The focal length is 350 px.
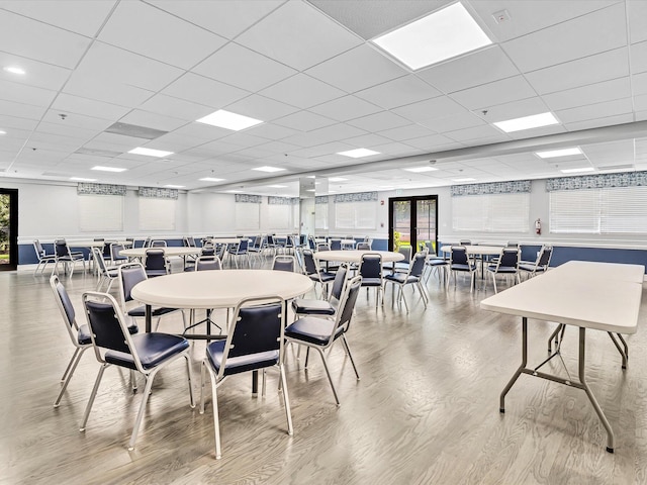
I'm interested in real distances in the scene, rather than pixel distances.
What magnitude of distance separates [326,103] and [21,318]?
471 cm

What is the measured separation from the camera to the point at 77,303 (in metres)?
5.30

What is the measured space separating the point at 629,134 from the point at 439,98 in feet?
9.24

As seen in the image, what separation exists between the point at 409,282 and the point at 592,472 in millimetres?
3364

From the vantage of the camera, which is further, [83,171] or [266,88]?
[83,171]

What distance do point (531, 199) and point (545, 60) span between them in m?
7.95

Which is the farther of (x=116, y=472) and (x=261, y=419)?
(x=261, y=419)

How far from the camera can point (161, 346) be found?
211cm

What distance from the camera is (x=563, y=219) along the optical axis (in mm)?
9195

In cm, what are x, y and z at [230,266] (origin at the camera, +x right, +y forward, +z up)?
(-274, 1027, -70)

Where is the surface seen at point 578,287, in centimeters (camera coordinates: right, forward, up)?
(187, 254, -33)

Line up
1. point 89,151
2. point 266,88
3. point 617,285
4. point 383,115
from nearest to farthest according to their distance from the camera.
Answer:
point 617,285
point 266,88
point 383,115
point 89,151

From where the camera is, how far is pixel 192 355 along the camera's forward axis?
3.18 meters

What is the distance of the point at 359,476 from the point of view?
1.67 m

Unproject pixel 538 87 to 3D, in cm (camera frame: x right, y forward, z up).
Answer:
(205, 331, 148)

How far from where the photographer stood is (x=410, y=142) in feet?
18.2

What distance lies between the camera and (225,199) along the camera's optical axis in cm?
1390

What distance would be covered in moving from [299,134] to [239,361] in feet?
12.8

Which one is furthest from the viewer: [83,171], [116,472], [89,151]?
[83,171]

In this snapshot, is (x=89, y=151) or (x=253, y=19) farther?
(x=89, y=151)

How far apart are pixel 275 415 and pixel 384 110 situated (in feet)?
11.0

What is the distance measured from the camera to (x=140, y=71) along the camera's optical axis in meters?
3.00

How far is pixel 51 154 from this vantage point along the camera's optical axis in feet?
21.0
